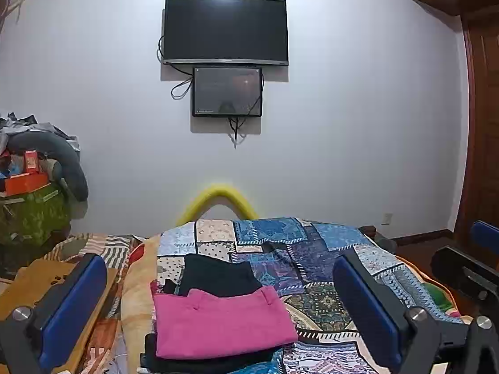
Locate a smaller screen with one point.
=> column 227, row 91
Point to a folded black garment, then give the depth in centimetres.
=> column 218, row 273, 65 cm
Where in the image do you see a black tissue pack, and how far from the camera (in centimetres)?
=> No black tissue pack in this image.
